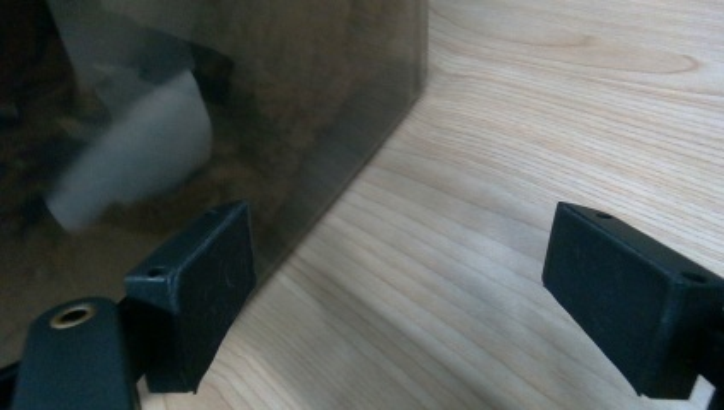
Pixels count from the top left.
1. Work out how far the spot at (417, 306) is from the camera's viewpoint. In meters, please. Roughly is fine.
0.13 m
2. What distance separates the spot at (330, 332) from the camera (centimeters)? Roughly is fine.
13 cm
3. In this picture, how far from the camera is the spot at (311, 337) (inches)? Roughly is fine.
5 in
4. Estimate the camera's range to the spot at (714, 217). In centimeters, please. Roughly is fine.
12 cm
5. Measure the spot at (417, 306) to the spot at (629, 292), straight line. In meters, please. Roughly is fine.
0.07 m
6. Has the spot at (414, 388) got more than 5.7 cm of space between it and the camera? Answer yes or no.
yes
